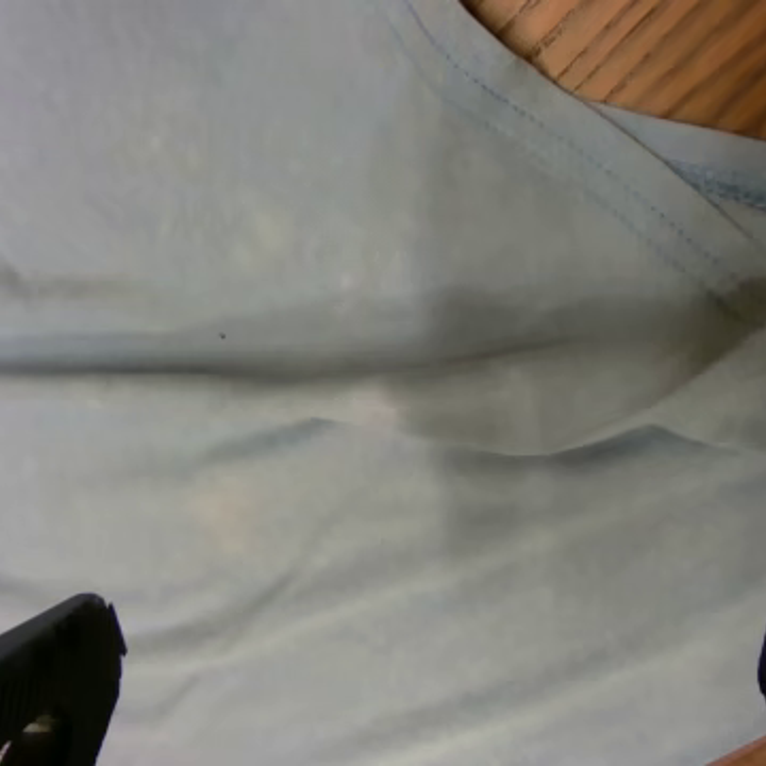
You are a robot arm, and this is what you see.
**Question:** left or right of the gripper, the grey cloth at (x=326, y=343)?
**Answer:** I'm going with left.

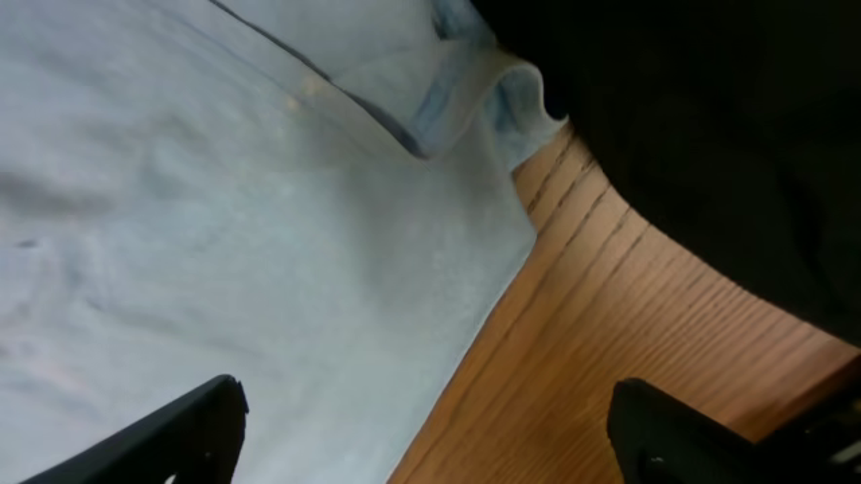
**Question:** left or right of the gripper, the black garment at (x=704, y=86)?
**Answer:** I'm going with right.

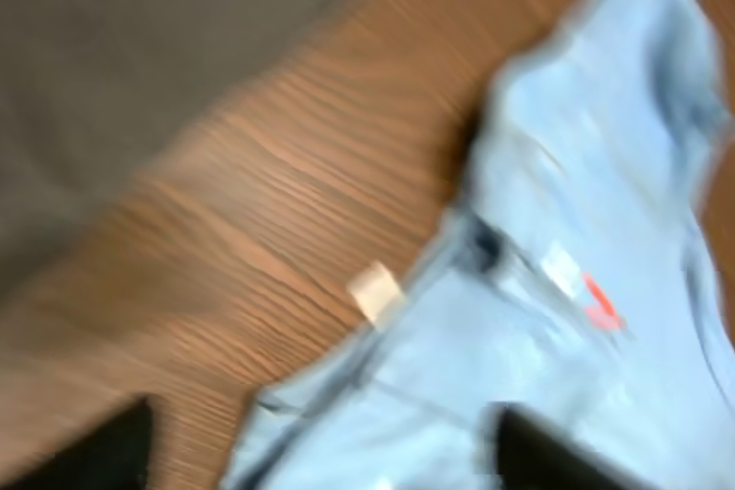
**Question:** left or right of the gripper, the cloth at (x=559, y=322)?
**Answer:** I'm going with right.

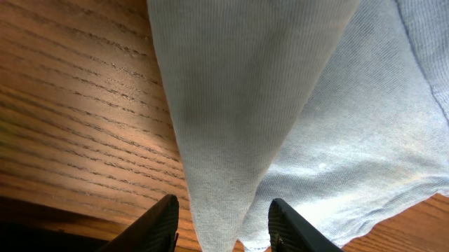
**Question:** left or right of the gripper, the grey cloth at (x=359, y=164)?
**Answer:** I'm going with right.

